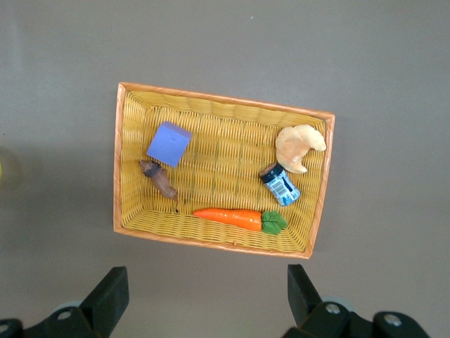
Identify which is larger in the physical world, the purple cube at (171, 140) or the yellow basket at (235, 132). Answer: yellow basket
Vertically in the frame, which direction is the yellow basket at (235, 132) from the orange toy carrot: down or up? Answer: up
What horizontal direction, left or right, takes the orange toy carrot to the purple cube at (171, 140) in this picture? Answer: left
If the purple cube at (171, 140) marks the destination, how far should the yellow basket at (235, 132) travel left/right, up/down and forward/back as the camera sees it? I need it in cm. Positive means right and up and forward. Answer: [-11.7, -2.3, -5.7]
